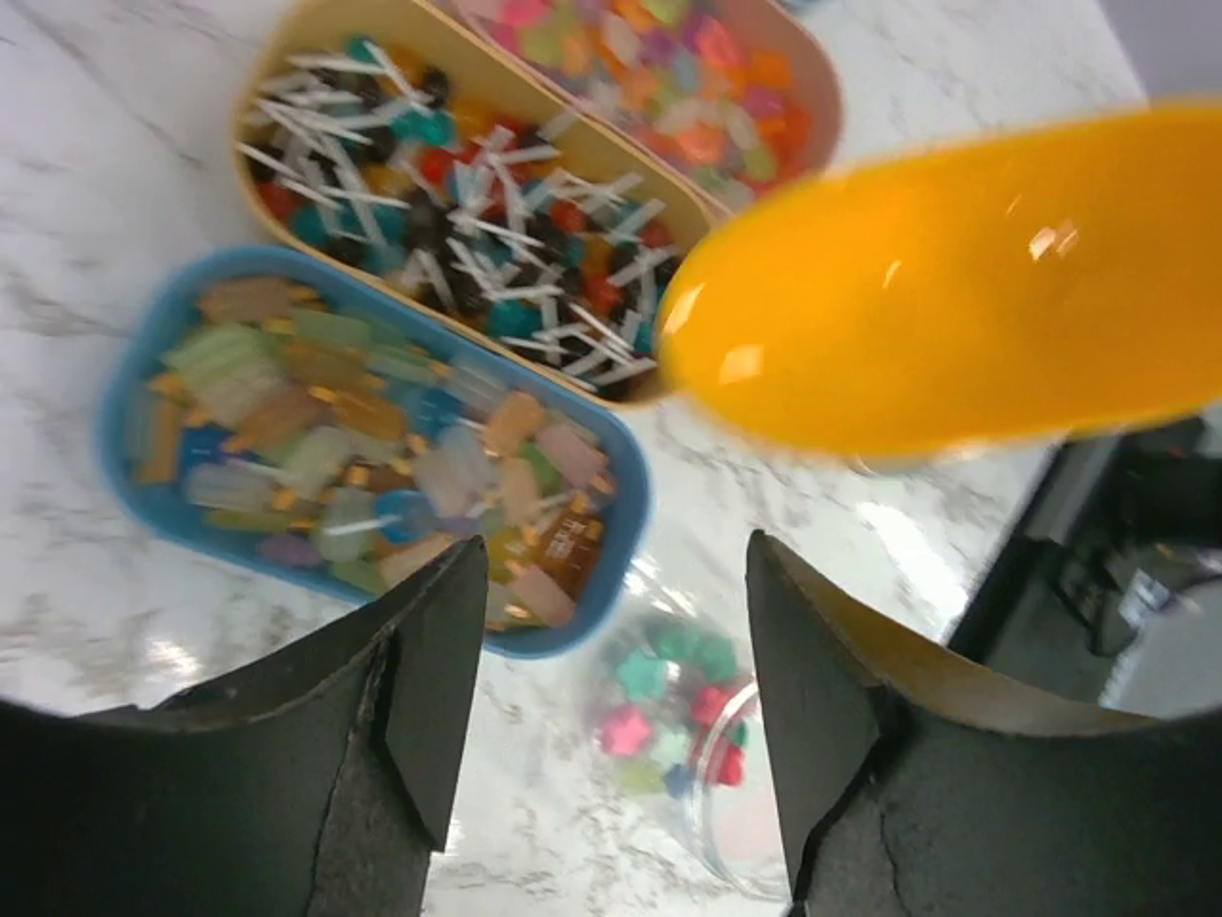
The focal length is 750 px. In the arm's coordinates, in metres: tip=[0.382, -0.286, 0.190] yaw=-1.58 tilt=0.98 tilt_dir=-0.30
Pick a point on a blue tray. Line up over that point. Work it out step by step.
Blue tray: pixel (134, 392)
Where the gripper would land: (448, 523)
Gap right in the picture ~ -0.108 m
Gap up in the picture ~ 0.046 m
Picture right, in the arm's axes = (cos(yaw), sin(yaw)) = (cos(-1.58), sin(-1.58)) = (-0.009, -1.000)
Picture up, in the arm's axes = (-sin(yaw), cos(yaw)) = (1.000, -0.009)
Move = gap right * picture right + gap up * picture up = -0.108 * (-0.009, -1.000) + 0.046 * (1.000, -0.009) = (0.047, 0.108) m
Target = tip + move = (0.382, -0.286) + (0.047, 0.108) = (0.429, -0.178) m
Length of the move = sqrt(0.047**2 + 0.108**2) = 0.118 m
Lined up to begin with (within 0.02 m)? 0.118 >= 0.02, so no
